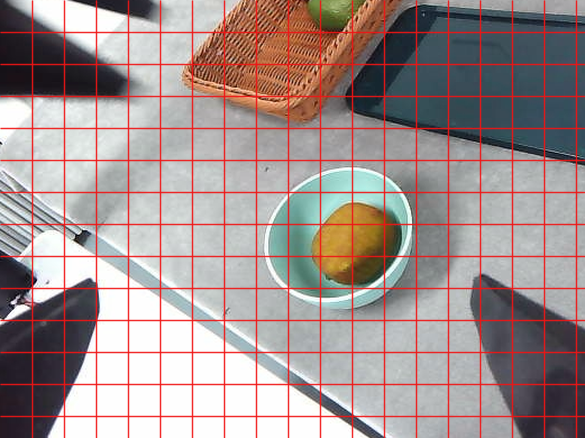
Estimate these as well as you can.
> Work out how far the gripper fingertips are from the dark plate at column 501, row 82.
Approximately 42.8cm
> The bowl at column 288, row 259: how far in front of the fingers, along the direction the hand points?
Approximately 25.9cm
